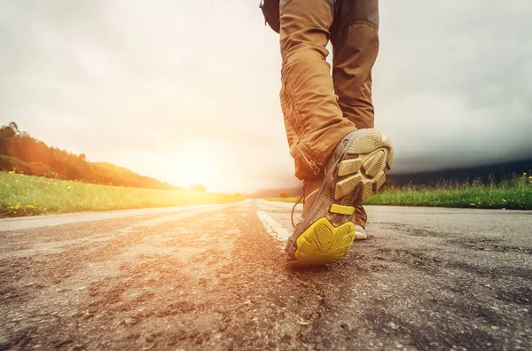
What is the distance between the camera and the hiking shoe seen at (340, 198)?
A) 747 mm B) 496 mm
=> B) 496 mm
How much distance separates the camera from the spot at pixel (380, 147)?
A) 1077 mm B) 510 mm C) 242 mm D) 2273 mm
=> B) 510 mm
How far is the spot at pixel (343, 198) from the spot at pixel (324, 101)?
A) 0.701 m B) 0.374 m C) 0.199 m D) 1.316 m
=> C) 0.199 m
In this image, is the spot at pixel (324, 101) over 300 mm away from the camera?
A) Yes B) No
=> A) Yes
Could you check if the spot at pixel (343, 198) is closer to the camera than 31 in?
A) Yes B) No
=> A) Yes
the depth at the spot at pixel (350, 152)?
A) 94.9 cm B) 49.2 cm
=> B) 49.2 cm
